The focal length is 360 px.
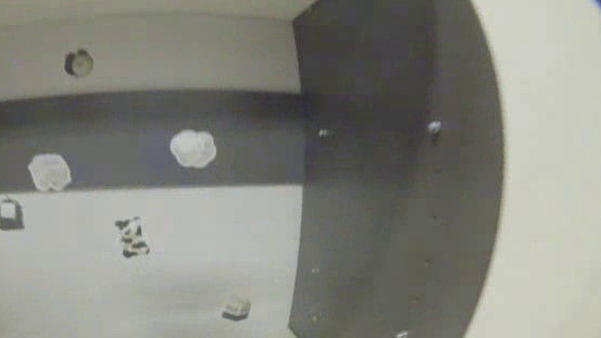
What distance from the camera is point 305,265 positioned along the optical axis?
38.6 cm

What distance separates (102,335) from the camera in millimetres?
308

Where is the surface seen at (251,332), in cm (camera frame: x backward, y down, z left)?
(-38.3, 22.4, 4.6)

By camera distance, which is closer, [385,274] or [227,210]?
[385,274]

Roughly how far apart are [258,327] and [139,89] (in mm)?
346

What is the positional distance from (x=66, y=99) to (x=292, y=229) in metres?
0.300

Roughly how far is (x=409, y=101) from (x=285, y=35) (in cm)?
22.3

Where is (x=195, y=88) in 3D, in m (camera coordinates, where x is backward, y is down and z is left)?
(-0.351, -0.099, 0.106)

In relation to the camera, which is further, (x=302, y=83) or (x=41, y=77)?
(x=302, y=83)

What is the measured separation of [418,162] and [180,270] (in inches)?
10.79

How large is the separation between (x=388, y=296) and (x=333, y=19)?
27.0cm

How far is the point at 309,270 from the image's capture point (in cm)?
37.8

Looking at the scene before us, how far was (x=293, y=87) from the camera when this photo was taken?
1.306 feet

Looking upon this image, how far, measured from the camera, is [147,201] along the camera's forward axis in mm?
330

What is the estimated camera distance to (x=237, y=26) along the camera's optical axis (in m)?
0.373

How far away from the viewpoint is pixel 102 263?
0.309 metres

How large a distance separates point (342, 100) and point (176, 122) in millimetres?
170

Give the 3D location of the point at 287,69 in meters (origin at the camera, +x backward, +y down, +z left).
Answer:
(-0.395, -0.130, 0.007)

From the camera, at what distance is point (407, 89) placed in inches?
9.14

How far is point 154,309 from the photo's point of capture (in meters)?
0.335
